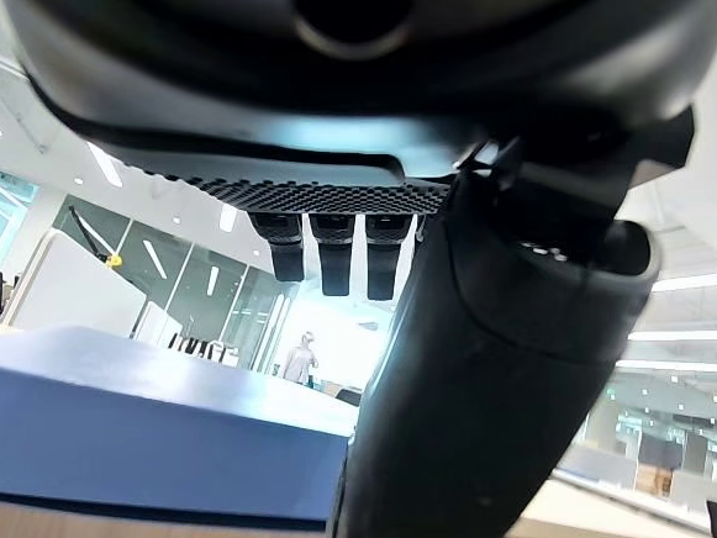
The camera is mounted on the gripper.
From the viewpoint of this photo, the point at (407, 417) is 8 centimeters away.
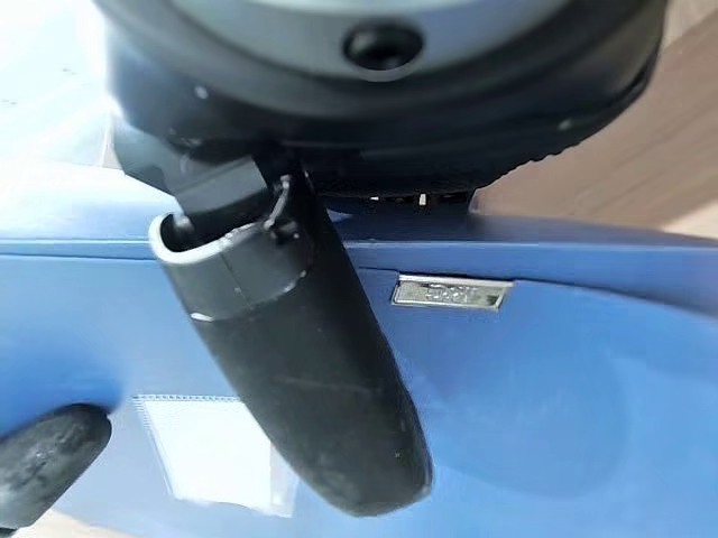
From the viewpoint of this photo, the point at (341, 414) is 8 centimeters away.
